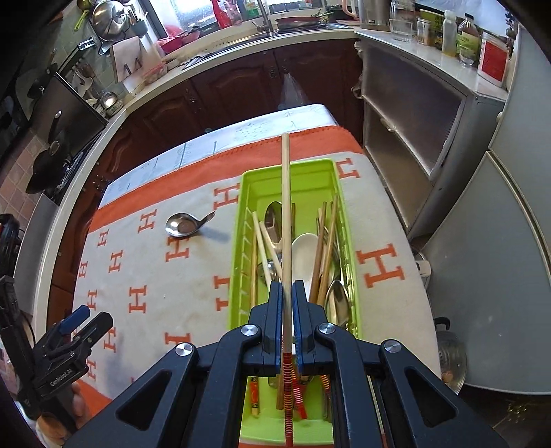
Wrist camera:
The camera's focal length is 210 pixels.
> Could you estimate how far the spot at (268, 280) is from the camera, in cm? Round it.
23 cm
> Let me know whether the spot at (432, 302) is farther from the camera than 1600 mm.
Nope
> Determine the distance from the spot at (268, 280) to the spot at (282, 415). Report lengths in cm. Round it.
16 cm
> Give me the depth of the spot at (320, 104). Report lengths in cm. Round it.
41 cm
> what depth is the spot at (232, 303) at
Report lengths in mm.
192 mm
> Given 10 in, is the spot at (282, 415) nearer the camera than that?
Yep
